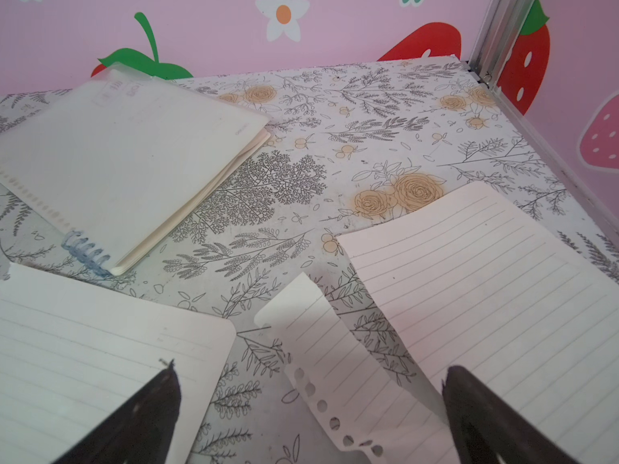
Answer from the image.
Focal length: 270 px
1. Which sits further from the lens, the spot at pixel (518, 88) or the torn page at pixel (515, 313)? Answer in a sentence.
In this photo, of the torn page at pixel (515, 313) and the spot at pixel (518, 88), the more distant one is the spot at pixel (518, 88).
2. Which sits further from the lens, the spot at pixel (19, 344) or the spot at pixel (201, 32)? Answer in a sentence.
In this photo, of the spot at pixel (201, 32) and the spot at pixel (19, 344), the more distant one is the spot at pixel (201, 32).
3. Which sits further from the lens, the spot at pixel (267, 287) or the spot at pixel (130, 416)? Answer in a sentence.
In this photo, of the spot at pixel (130, 416) and the spot at pixel (267, 287), the more distant one is the spot at pixel (267, 287).
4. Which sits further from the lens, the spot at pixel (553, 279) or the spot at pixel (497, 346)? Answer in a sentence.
In this photo, of the spot at pixel (497, 346) and the spot at pixel (553, 279), the more distant one is the spot at pixel (553, 279).
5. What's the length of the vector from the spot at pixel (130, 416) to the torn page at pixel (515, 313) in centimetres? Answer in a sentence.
The segment joining the spot at pixel (130, 416) and the torn page at pixel (515, 313) has a length of 20.6 cm.
